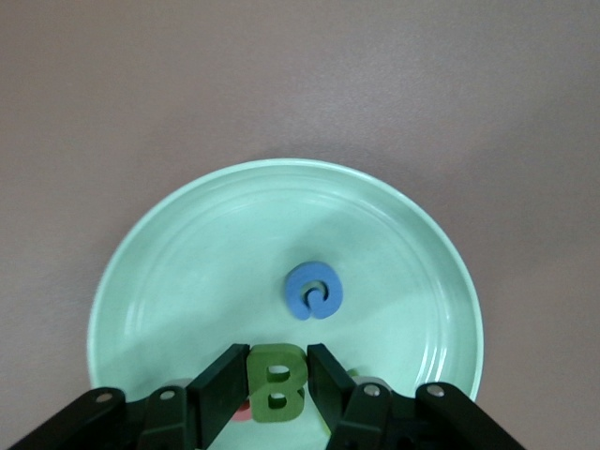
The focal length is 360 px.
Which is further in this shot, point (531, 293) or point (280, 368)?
point (531, 293)

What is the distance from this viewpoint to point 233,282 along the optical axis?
0.200 metres

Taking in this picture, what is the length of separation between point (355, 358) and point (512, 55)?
0.607ft

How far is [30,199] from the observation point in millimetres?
197

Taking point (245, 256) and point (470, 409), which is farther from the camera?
point (245, 256)

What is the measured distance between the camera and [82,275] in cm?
20.3

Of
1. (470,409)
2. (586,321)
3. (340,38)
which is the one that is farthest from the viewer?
(586,321)

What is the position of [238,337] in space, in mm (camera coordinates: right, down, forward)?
(-36, 62, 204)

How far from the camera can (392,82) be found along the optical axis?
19.2 centimetres

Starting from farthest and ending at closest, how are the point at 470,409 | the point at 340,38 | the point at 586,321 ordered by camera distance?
the point at 586,321
the point at 340,38
the point at 470,409

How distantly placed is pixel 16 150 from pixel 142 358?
0.131 meters

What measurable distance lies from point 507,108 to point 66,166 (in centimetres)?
24.1

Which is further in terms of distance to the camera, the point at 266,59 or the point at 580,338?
the point at 580,338

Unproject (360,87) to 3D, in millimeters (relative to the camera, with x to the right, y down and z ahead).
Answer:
(31, -74, 192)

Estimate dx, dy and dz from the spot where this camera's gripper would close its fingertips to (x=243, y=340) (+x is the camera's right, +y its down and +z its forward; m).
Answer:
(-0.022, 0.005, 0.041)

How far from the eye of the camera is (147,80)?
0.190 meters

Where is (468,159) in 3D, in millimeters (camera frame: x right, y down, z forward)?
(91, -36, 197)

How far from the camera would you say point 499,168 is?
7.79 inches

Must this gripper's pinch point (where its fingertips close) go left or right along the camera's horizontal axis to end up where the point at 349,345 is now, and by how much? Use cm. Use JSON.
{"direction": "right", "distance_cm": 3.8}

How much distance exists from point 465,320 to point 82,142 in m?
0.223

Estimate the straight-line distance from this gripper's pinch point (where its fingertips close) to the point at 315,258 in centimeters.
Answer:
5.8

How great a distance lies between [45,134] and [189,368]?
15.0 cm

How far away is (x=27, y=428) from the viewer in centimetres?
21.4

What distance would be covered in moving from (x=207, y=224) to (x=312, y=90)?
90mm

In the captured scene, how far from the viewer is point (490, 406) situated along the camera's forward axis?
21.5 centimetres

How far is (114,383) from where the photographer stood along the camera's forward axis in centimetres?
18.7

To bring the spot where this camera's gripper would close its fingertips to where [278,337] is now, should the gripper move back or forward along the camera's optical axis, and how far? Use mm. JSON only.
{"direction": "forward", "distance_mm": 41}
